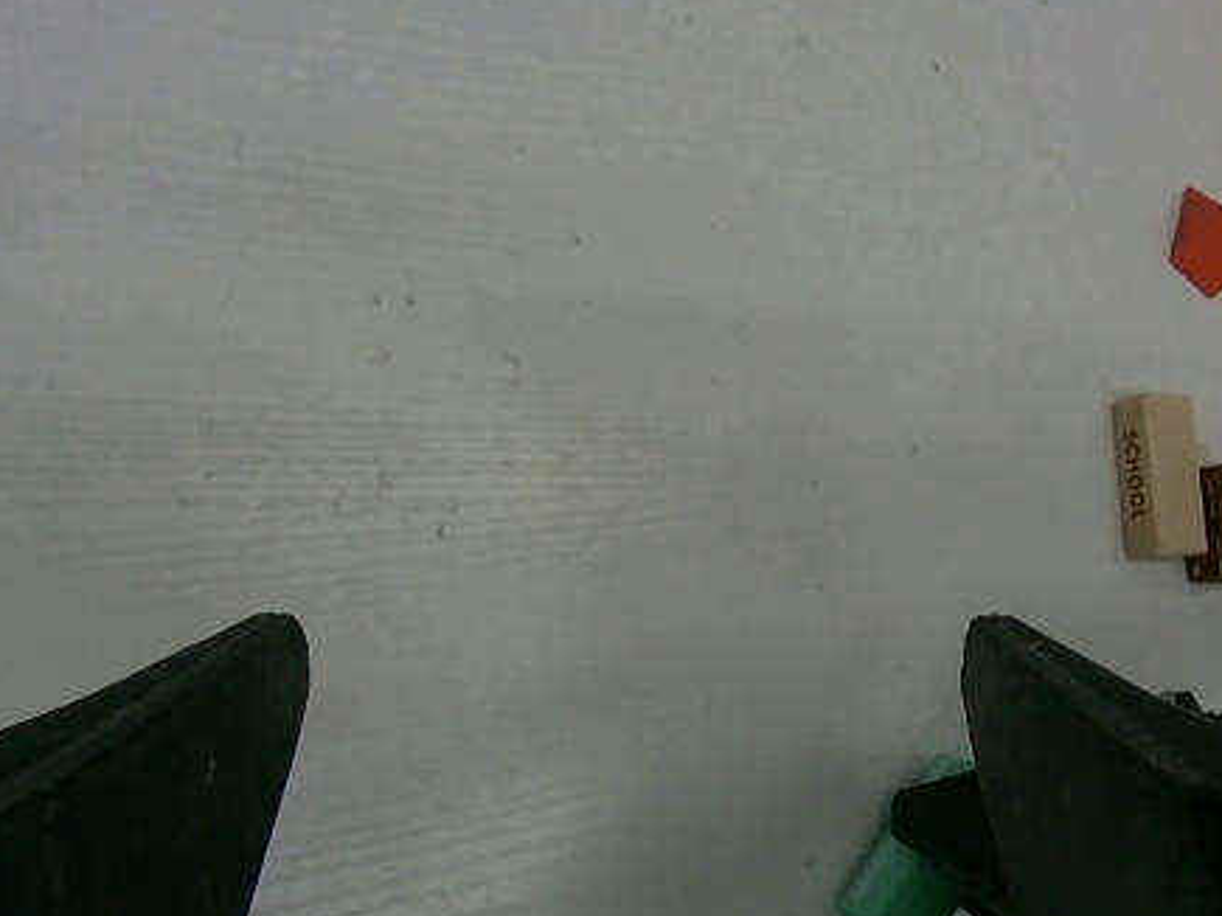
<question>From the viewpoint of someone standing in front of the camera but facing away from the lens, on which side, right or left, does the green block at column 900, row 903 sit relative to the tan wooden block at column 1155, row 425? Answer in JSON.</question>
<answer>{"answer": "left"}</answer>
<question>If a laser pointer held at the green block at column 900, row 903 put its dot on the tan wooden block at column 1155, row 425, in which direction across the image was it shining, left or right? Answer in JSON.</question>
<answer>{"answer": "right"}</answer>
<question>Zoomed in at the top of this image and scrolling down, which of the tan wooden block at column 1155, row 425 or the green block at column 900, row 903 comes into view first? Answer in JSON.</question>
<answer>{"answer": "the tan wooden block"}</answer>
